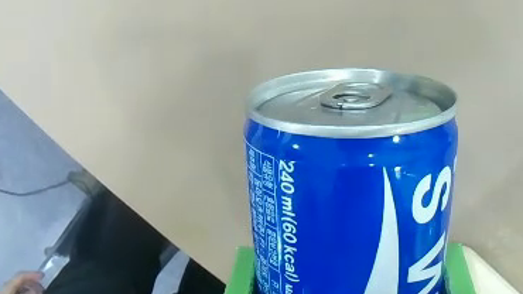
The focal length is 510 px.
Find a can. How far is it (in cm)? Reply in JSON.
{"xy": [352, 147], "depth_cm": 10.1}
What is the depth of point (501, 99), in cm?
42.4
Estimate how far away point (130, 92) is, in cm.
47.2
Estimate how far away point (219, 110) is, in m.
0.467
